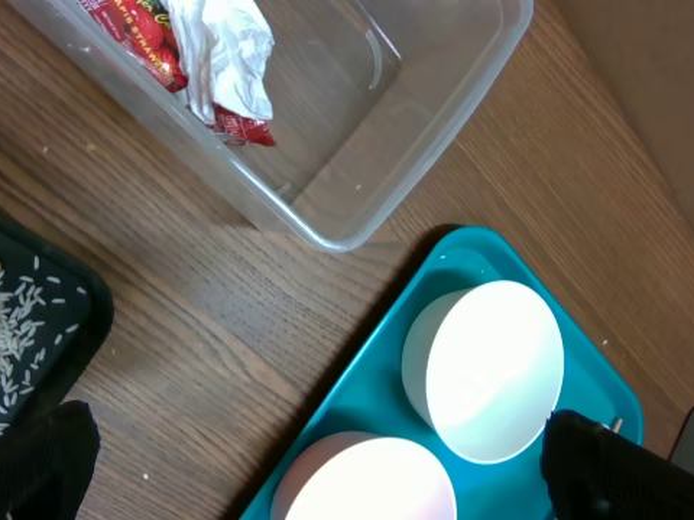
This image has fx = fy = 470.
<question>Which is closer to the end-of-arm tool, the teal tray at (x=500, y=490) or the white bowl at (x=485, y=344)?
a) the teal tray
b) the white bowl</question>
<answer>b) the white bowl</answer>
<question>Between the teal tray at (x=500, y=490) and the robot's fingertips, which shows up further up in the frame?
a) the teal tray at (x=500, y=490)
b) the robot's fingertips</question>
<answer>b) the robot's fingertips</answer>
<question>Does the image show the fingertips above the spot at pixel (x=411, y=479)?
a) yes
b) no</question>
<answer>a) yes</answer>
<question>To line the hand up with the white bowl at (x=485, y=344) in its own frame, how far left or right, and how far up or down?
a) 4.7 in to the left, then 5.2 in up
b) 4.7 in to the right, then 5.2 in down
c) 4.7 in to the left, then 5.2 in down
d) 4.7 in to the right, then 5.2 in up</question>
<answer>b) 4.7 in to the right, then 5.2 in down</answer>
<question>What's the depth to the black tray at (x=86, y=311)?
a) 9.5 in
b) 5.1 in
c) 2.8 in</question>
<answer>a) 9.5 in</answer>
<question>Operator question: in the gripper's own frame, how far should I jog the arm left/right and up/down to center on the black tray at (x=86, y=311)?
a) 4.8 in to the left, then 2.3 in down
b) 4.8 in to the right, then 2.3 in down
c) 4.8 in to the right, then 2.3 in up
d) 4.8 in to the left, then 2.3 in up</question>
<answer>a) 4.8 in to the left, then 2.3 in down</answer>
